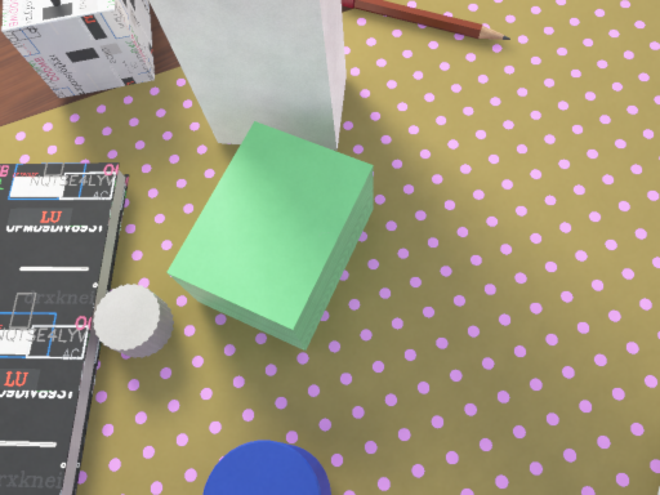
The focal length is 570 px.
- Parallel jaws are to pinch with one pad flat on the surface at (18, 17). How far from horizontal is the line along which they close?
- 90 deg.
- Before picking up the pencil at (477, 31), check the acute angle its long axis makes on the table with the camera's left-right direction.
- 21 deg.
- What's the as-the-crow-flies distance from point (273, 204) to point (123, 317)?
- 9 centimeters.
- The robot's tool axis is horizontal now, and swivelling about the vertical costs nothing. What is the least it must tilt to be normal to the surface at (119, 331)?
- 90 deg.
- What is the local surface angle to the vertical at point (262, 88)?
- 0 deg.
